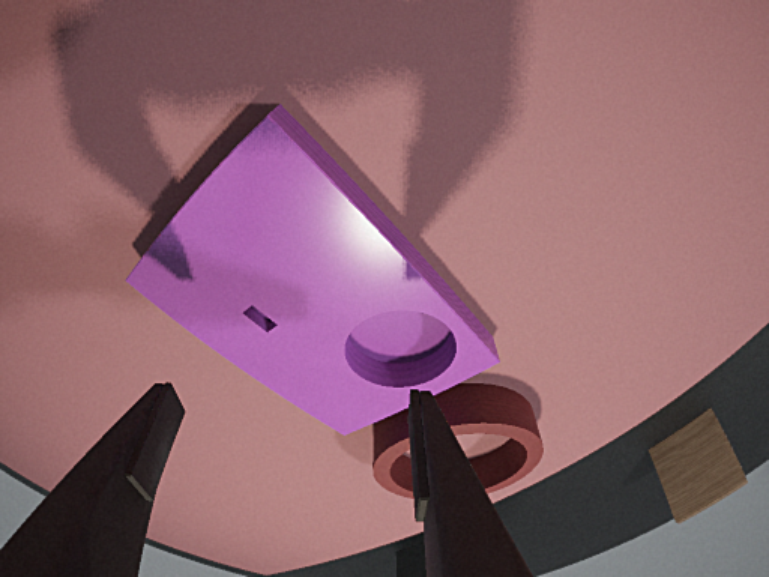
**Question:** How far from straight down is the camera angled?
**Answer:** Roughly 38 deg.

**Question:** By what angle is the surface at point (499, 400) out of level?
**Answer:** Roughly 90 deg.

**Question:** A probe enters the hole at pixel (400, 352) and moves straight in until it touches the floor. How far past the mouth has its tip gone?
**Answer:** Roughly 14 millimetres.

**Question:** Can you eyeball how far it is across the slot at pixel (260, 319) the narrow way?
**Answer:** Roughly 6 millimetres.

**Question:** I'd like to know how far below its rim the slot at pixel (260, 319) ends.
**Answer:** Roughly 6 millimetres.

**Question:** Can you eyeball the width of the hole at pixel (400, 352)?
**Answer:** Roughly 44 millimetres.

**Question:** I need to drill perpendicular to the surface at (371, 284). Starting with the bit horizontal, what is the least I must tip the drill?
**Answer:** Roughly 90 deg.

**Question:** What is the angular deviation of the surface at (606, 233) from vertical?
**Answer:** Roughly 90 deg.

